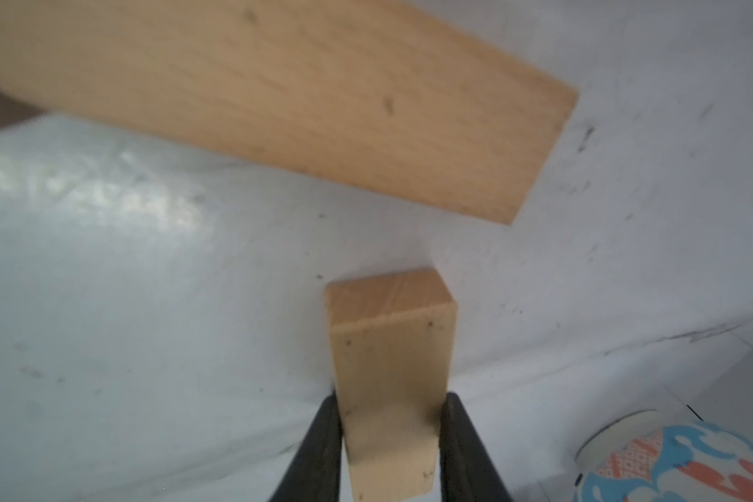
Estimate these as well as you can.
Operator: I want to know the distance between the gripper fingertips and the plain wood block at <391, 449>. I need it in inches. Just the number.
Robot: 0.4
